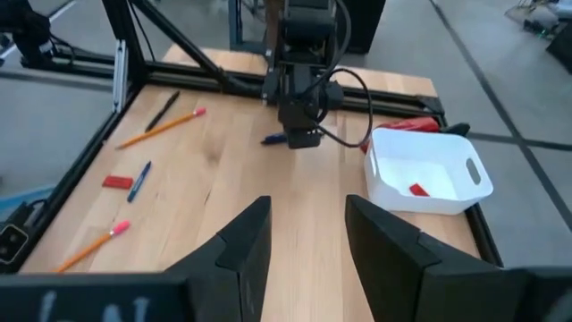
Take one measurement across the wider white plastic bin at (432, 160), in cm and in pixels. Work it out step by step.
Actual size ≈ 15.8 cm
Opposite edges: (425, 212), (432, 133)
Apparent size = √((432 - 425)² + (212 - 133)²) = 79 px
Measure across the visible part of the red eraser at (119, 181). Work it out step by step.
Actual size ≈ 5.2 cm
Opposite edges: (104, 180), (132, 183)
Apparent size = √((132 - 104)² + (183 - 180)²) = 28 px
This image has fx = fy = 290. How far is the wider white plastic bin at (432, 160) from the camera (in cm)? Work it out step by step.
Distance from the camera = focal length × actual size / apparent size = 290 × 15.8 / 79 = 58.0 cm
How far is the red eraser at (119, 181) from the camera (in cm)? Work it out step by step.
Distance from the camera = focal length × actual size / apparent size = 290 × 5.2 / 28 = 53.9 cm
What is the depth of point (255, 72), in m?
0.778
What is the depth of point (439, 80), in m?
2.448
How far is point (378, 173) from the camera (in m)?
0.496
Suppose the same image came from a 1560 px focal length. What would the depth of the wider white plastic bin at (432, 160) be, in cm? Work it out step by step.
Distance from the camera = focal length × actual size / apparent size = 1560 × 15.8 / 79 = 312.0 cm
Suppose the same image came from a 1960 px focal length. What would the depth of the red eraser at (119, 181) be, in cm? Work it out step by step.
Distance from the camera = focal length × actual size / apparent size = 1960 × 5.2 / 28 = 364.0 cm
